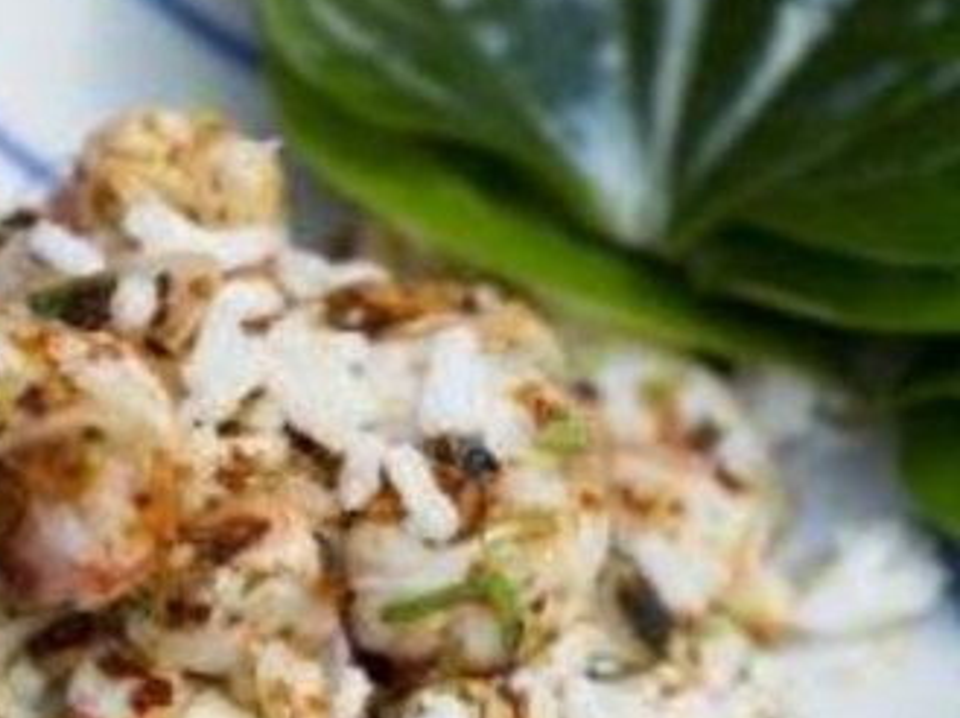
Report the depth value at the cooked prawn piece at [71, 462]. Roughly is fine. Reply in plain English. The cooked prawn piece at [71, 462] lies at roughly 56 cm from the camera.
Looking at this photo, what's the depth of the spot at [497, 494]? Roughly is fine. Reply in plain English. The scene depth at the spot at [497, 494] is 58 cm.
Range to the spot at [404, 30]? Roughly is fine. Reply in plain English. From the viewpoint of this photo, the spot at [404, 30] is 65 cm away.
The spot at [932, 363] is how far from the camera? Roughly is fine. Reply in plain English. The camera is separated from the spot at [932, 363] by 63 cm.
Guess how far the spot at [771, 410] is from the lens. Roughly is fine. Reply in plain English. The z-distance from the camera to the spot at [771, 410] is 64 cm.
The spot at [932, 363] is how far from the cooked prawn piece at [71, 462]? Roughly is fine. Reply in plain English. The cooked prawn piece at [71, 462] and the spot at [932, 363] are 11 cm apart.
